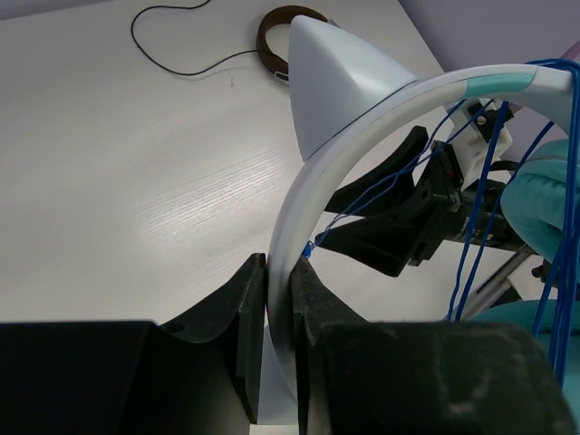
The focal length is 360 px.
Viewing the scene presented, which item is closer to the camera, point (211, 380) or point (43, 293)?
point (211, 380)

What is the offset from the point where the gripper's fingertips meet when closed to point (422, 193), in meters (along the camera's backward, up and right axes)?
(-0.121, 0.038, 0.105)

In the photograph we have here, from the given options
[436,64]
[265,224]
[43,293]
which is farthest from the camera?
[436,64]

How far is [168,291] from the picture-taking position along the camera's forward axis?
0.457 m

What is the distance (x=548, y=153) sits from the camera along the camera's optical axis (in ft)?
0.440

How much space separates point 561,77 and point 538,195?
44mm

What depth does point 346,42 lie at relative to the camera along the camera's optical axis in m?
0.123

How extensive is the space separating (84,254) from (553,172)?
0.472m

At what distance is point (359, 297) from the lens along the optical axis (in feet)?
1.796

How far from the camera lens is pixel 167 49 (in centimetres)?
54.9

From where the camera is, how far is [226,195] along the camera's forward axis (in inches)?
20.40

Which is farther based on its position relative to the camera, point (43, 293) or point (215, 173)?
point (215, 173)

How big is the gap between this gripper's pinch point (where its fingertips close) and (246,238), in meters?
0.366

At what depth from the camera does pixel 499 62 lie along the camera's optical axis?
0.674 m

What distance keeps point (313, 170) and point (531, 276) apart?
0.722 m

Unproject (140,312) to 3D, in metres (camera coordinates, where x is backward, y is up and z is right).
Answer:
(-0.440, -0.112, -0.190)

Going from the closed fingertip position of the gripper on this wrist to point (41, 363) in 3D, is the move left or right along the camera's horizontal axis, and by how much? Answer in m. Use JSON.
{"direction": "left", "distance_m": 0.017}

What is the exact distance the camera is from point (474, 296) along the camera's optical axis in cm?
61.6

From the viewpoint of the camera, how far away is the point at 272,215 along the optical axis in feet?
1.751

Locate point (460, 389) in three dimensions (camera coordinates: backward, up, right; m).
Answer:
(-0.030, -0.014, 0.014)

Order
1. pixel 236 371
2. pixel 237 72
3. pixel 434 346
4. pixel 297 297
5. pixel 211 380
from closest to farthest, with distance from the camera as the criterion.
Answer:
pixel 434 346 → pixel 211 380 → pixel 236 371 → pixel 297 297 → pixel 237 72

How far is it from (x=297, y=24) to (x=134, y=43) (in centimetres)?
51.2

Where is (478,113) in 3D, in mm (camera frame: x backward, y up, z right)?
(-236, 73, 124)

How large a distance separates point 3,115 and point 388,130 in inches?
20.85

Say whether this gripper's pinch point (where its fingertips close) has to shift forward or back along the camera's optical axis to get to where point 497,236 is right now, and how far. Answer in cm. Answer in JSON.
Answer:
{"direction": "forward", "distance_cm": 15.0}

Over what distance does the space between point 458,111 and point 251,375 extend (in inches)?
9.13

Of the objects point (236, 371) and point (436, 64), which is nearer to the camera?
point (236, 371)
